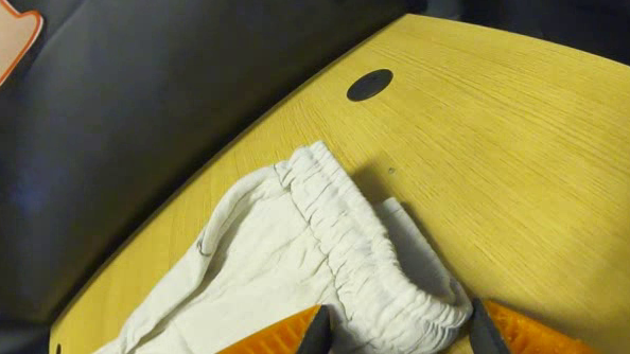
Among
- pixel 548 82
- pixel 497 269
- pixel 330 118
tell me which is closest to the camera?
pixel 497 269

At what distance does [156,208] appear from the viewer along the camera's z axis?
1.754 ft

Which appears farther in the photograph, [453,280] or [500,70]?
[500,70]

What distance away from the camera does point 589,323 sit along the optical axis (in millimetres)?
95

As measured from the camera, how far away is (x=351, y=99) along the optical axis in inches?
14.36

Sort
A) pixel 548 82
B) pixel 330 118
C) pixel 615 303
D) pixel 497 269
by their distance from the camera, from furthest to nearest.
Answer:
pixel 330 118 > pixel 548 82 > pixel 497 269 > pixel 615 303

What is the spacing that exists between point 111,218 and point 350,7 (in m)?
0.549

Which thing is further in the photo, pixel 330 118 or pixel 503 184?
pixel 330 118

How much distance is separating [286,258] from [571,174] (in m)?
0.177

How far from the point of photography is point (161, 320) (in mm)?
250

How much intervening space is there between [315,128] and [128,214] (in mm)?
386

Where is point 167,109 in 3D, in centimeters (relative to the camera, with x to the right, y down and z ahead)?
(-21.6, -10.4, 44.8)

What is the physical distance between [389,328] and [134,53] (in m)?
0.460

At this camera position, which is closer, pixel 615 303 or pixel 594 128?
pixel 615 303

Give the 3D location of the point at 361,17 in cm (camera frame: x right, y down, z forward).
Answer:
(5.8, -27.1, 45.6)

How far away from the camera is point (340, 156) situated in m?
0.297

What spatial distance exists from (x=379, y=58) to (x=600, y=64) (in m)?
0.272

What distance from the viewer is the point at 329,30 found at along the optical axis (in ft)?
1.495

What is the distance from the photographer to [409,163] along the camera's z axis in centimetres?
23.9

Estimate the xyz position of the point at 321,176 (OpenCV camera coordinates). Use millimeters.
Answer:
(4, 0, 198)

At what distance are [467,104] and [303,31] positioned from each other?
11.65 inches

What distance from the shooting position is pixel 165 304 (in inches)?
9.72

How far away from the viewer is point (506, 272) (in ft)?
0.456
